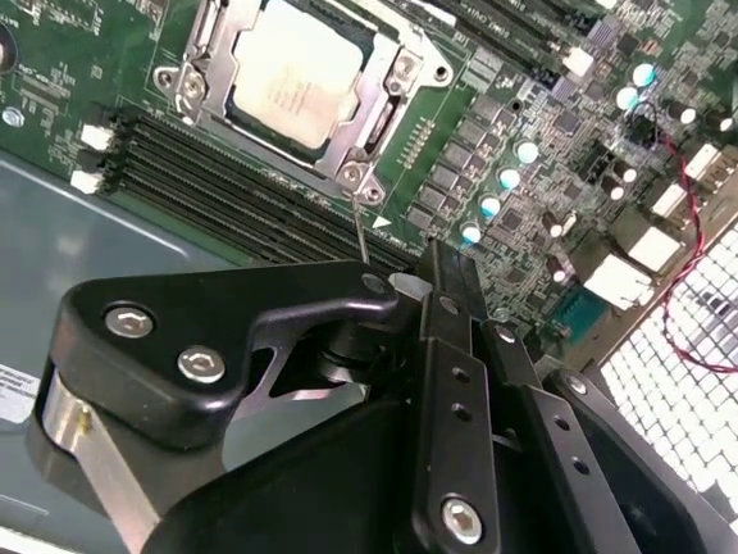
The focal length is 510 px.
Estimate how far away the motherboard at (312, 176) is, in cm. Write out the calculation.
True size ≈ 27.7 cm
Edge pixels: (59, 176), (721, 176)
Size in the image = 721 - 59 = 662 px
Depth = focal length * true size / size in the image = 510 * 27.7 / 662 = 21.3 cm
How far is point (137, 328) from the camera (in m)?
0.07
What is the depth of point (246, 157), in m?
0.21
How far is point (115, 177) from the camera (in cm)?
21.3
